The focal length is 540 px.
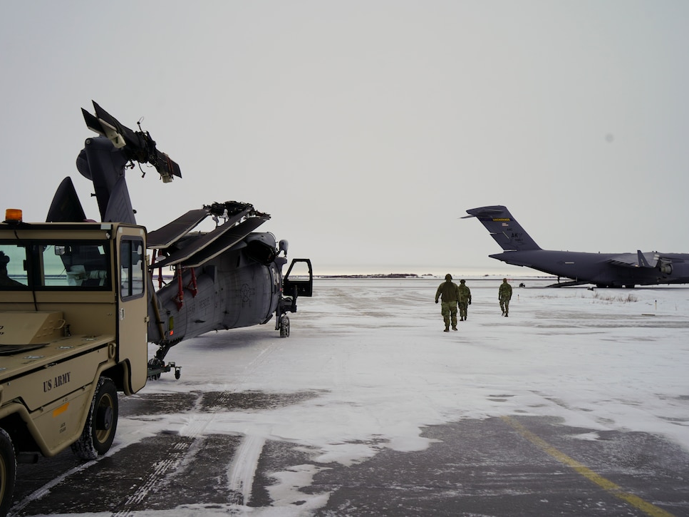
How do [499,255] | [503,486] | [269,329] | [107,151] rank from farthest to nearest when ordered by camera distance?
[499,255]
[269,329]
[107,151]
[503,486]

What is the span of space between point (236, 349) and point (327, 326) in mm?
6276

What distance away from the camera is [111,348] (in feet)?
20.1

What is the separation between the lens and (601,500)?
482cm

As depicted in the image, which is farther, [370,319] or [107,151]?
[370,319]

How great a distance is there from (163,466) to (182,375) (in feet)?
18.5

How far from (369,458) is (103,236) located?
3889 millimetres

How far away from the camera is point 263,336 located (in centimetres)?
1793

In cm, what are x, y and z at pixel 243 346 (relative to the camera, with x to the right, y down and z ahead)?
(-292, 256, 1555)

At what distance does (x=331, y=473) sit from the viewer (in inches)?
216

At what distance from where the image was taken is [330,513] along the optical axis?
4555 mm

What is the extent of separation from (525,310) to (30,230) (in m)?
26.3

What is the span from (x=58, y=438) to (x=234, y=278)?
9.65 meters

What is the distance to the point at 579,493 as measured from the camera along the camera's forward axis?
499cm

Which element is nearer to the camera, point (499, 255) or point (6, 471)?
point (6, 471)

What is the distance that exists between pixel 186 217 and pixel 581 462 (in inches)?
387

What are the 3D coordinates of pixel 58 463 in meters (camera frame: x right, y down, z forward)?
(-3.09, 2.21, 5.82)

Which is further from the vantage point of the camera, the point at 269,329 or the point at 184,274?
the point at 269,329

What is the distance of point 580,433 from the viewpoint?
7.00 metres

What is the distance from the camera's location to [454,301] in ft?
62.2

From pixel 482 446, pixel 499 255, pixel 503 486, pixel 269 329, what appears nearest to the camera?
pixel 503 486

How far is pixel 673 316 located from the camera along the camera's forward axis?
25090 mm

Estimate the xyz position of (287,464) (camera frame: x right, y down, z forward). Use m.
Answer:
(-0.61, 2.21, 5.76)
